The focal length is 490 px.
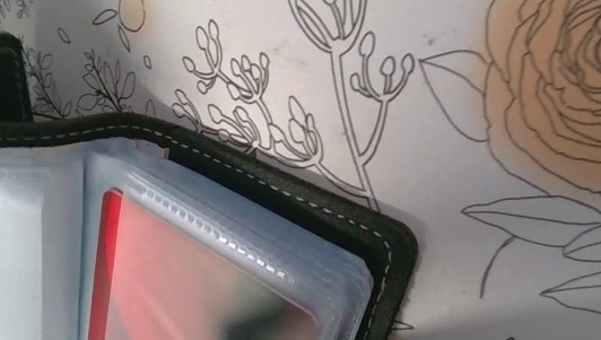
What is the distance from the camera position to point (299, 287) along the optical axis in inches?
3.31

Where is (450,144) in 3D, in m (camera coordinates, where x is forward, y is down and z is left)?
(0.079, -0.004, -0.024)

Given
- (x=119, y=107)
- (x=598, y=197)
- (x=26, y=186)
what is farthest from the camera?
(x=119, y=107)

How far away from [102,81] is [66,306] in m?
0.06

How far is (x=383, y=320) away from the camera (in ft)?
0.29

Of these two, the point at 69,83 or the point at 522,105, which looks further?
the point at 69,83

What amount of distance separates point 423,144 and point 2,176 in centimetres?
7.8

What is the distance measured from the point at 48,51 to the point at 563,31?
12.3cm

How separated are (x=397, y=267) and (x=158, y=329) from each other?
5.5 centimetres

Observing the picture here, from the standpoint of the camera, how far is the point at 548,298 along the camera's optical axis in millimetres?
75

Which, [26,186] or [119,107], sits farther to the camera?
[119,107]

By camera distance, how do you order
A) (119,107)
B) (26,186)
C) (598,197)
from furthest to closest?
(119,107), (26,186), (598,197)

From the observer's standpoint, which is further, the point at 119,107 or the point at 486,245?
the point at 119,107

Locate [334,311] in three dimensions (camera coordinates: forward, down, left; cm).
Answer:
(8.2, 2.4, -0.6)

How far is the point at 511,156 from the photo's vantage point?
0.243ft

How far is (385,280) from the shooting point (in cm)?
8.6

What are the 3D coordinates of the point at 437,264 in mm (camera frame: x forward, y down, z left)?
(83, 16, -24)

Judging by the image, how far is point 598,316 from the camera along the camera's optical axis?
0.07m

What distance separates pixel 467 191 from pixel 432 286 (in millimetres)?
18

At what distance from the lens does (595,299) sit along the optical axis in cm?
7.1

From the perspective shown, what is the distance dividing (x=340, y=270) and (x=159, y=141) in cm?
5.1

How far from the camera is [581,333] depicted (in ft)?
0.24

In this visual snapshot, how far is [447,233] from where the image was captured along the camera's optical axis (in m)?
0.08
